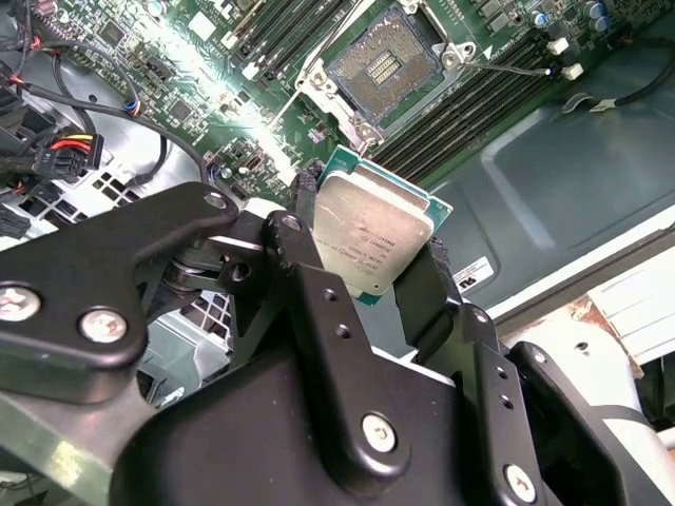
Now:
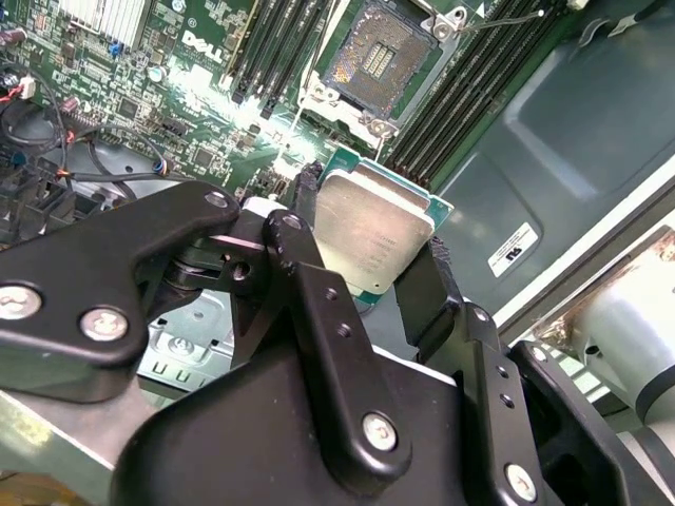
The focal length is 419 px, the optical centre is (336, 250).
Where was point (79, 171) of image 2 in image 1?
[36, 83]
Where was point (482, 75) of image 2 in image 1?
[472, 111]
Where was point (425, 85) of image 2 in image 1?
[419, 105]
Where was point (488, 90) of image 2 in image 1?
[474, 127]
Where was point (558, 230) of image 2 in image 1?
[513, 270]
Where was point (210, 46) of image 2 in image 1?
[221, 0]
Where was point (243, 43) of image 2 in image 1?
[258, 7]
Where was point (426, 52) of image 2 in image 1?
[430, 74]
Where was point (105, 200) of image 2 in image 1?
[57, 124]
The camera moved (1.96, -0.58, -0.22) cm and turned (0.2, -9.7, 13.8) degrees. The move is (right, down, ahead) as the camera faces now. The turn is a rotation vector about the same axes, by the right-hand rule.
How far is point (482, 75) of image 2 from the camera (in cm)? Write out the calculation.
In image 1: (472, 111)
Lens distortion: small
Without the rotation = (472, 111) rotated by (-0.2, 9.7, -13.8) degrees = (514, 64)
Parallax in x = 514 - 482 = 32 px
Pixels from centre = 514 - 336 = 178 px
Depth = (focal length * move right - pixels from centre * move ahead) / parallax = (419 * 1.96 - 178 * (-0.22)) / 32 = (821.24 - (-39.16)) / 32 = 860.4 / 32 = 26.9 cm
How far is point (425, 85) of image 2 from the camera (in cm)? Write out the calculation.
In image 1: (419, 105)
Lens distortion: small
Without the rotation = (419, 105) rotated by (-0.2, 9.7, -13.8) degrees = (456, 76)
Parallax in x = 456 - 425 = 31 px
Pixels from centre = 456 - 336 = 120 px
Depth = (focal length * move right - pixels from centre * move ahead) / parallax = (419 * 1.96 - 120 * (-0.22)) / 31 = (821.24 - (-26.4)) / 31 = 847.64 / 31 = 27.3 cm
